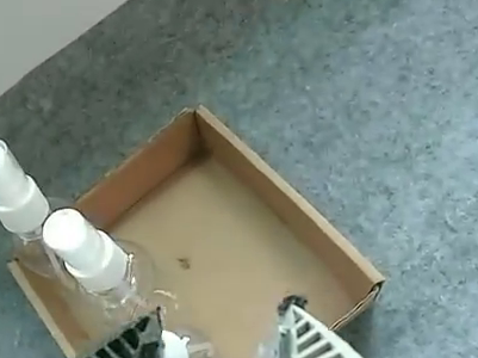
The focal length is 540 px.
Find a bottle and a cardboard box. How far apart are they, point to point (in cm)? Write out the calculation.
Bottle: at (17, 202), depth ≈ 23.3 cm
Cardboard box: at (235, 241), depth ≈ 33.5 cm
Offset in the image plane ≈ 10.8 cm
Depth offset = 33.5 - 23.3 = 10.2 cm
Distance = √(offset in the image plane² + depth offset²) = √(10.8² + 10.2²) = 14.9 cm
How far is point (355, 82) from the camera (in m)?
0.356
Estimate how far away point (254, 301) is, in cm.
32.0
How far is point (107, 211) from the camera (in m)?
0.350
